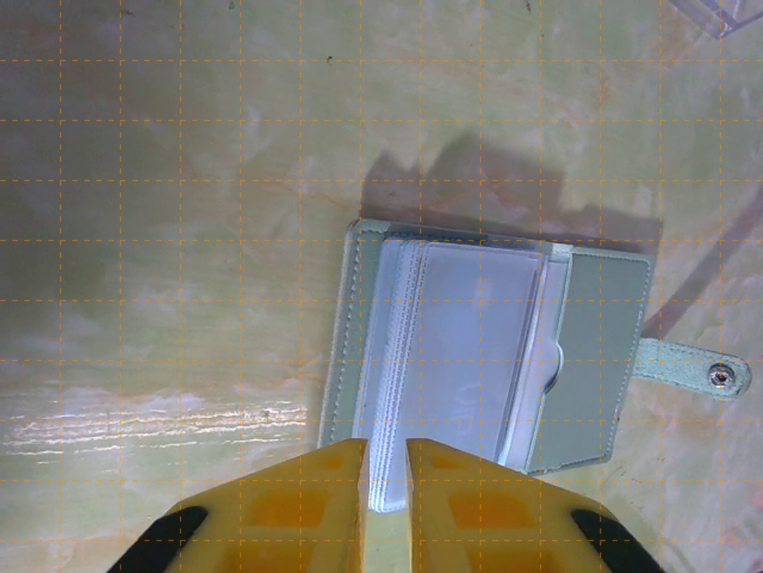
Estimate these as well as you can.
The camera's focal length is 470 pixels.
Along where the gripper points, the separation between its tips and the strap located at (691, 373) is 4.3 inches.
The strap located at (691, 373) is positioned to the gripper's right.
